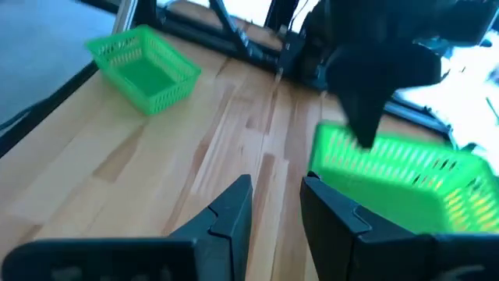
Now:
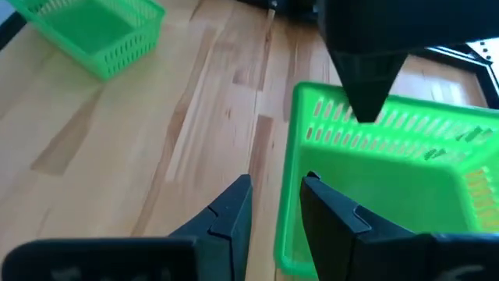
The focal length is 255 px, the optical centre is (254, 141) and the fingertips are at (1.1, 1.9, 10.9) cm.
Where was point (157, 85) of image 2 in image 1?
[187, 124]
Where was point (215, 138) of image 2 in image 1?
[230, 167]
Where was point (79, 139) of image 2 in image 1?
[128, 157]
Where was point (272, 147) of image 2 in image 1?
[274, 178]
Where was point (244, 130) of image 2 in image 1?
[252, 163]
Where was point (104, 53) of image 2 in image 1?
[156, 97]
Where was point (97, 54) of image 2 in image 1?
[151, 97]
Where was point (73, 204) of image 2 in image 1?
[119, 206]
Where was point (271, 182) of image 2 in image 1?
[273, 203]
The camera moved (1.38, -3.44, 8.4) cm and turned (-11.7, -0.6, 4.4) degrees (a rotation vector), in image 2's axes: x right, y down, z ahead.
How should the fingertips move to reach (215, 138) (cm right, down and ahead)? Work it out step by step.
Same point in image 1: (230, 167)
Lens distortion: small
Without the rotation = (230, 167) rotated by (11.7, 0.6, -4.4) degrees = (233, 116)
Shift in y = 116 - 138 = -22 px
Pixels from centre = 116 - 141 = -25 px
Depth = (focal length · move down - pixels from centre · move ahead) / shift = (255 · (-3.44) - (-25) · 8.4) / (-22) = (-877.2 - (-210)) / (-22) = -667.2 / (-22) = 30.3 cm
Right of the camera = (x - centre x) · depth / focal length = (215 - 254) · 30.3 / 255 = -4.6 cm
Down from the camera = (y - centre y) · depth / focal length = (138 - 141) · 30.3 / 255 = -0.4 cm
From the fingertips = (right, down, depth) - fingertips = (-4.6, -0.4, 30.3) - (1.1, 1.9, 10.9) = (-5.7, -2.3, 19.4) cm
Is that point where the fingertips would close? no
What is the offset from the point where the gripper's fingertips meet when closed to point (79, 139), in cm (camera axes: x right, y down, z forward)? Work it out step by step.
Same point in image 1: (128, 157)
Lens distortion: small
Without the rotation = (128, 157) rotated by (11.7, 0.6, -4.4) degrees = (130, 114)
Shift in x = 130 - 79 = 51 px
Pixels from centre = 130 - 254 = -124 px
Depth = (focal length · move right - pixels from centre · move ahead) / shift = (255 · 1.38 - (-124) · 8.4) / 51 = (351.9 - (-1041.6)) / 51 = 1393.5 / 51 = 27.3 cm
Right of the camera ≈ -19.0 cm
Down from the camera ≈ -0.2 cm
From the fingertips = (right, down, depth) - fingertips = (-19.0, -0.2, 27.3) - (1.1, 1.9, 10.9) = (-20.1, -2.1, 16.4) cm
Is that point where the fingertips would close? no
